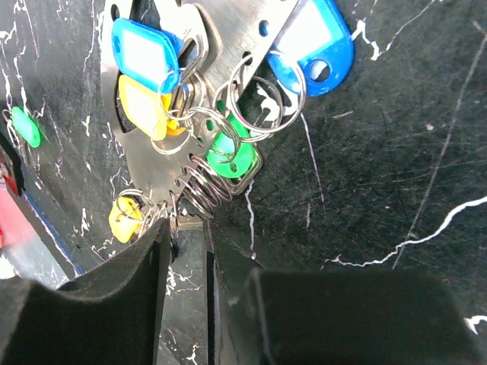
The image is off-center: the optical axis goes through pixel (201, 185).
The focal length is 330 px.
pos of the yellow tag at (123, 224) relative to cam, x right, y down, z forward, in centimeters [-5.1, 2.6, 21.7]
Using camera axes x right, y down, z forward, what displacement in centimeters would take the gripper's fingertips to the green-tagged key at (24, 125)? [-14.5, -7.0, 13.4]
